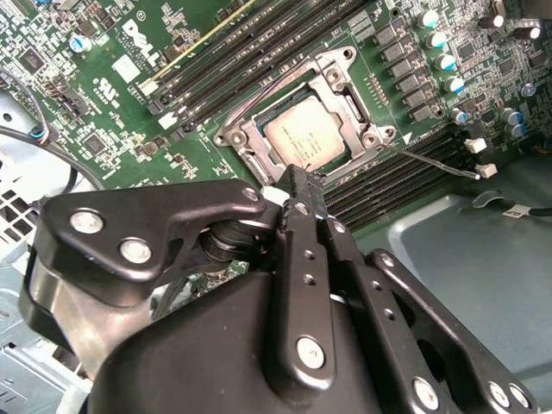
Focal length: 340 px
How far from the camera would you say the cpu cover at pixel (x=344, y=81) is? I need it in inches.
7.9in
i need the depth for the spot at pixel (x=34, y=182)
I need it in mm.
259mm
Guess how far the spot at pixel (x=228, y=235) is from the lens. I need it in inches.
4.4in
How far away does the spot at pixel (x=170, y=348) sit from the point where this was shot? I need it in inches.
2.4in
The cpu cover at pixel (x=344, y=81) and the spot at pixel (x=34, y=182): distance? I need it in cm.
24.0cm
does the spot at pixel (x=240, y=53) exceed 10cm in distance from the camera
Yes
